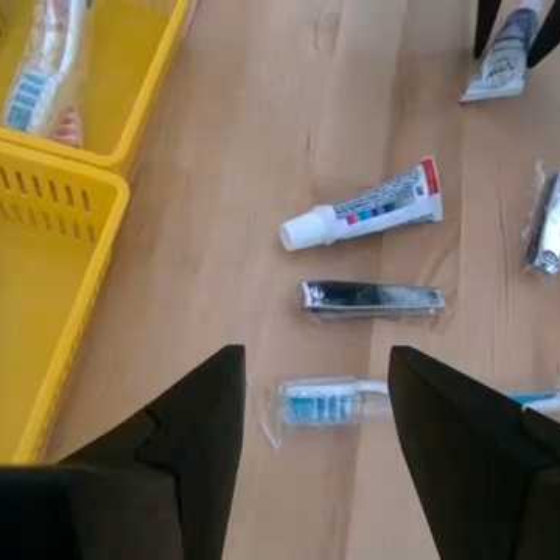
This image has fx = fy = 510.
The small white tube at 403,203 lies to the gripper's right.
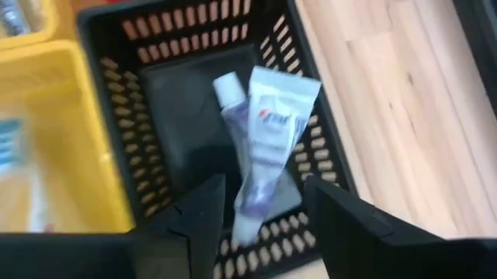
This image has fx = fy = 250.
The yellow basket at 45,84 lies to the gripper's left.
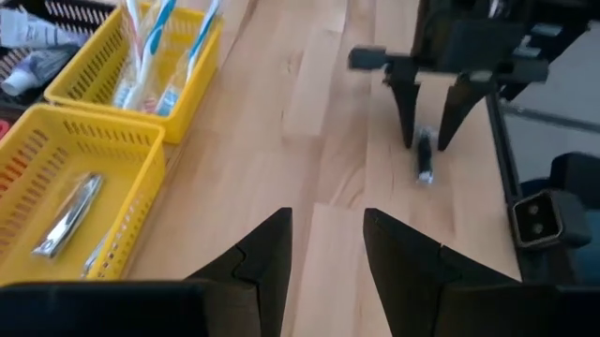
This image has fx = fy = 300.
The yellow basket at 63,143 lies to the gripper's left.
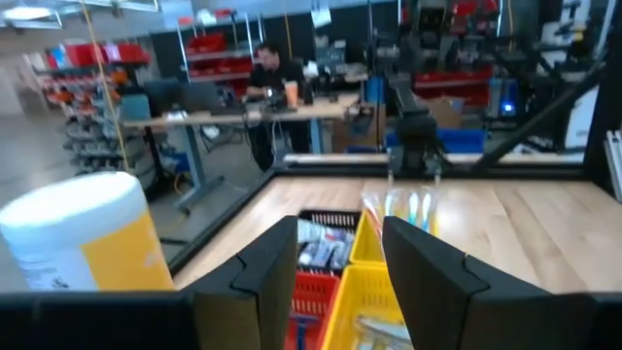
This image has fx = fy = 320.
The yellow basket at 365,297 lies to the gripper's right.
